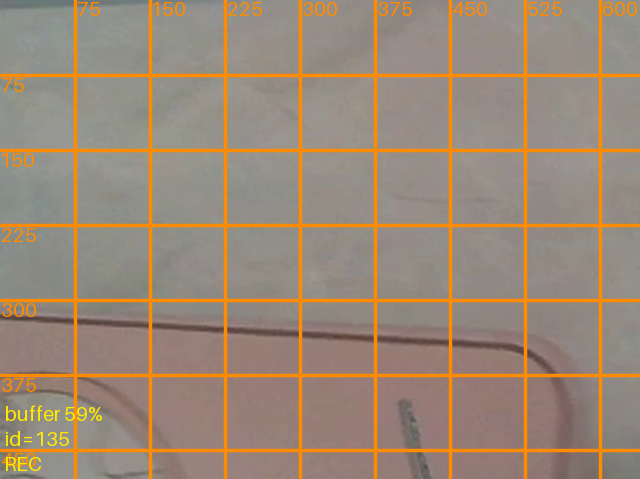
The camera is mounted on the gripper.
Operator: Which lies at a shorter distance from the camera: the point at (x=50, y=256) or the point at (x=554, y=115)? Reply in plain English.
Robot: For the point at (x=50, y=256) versus the point at (x=554, y=115), closer to the camera is the point at (x=554, y=115).
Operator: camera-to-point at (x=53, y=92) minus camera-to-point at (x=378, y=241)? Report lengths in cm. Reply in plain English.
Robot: The depth gap between the point at (x=378, y=241) and the farther point at (x=53, y=92) is 8.9 centimeters.
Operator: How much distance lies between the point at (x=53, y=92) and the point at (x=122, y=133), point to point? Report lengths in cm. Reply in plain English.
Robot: The point at (x=53, y=92) and the point at (x=122, y=133) sit about 4.6 centimeters from each other.
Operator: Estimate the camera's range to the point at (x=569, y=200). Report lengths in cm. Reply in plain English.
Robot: The range from the camera to the point at (x=569, y=200) is 27.1 centimeters.
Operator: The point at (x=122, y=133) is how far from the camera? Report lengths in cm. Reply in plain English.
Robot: The photo places the point at (x=122, y=133) at a depth of 35.5 centimeters.
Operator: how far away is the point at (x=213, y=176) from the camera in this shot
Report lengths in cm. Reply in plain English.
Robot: The point at (x=213, y=176) lies at roughly 32.8 centimeters from the camera.
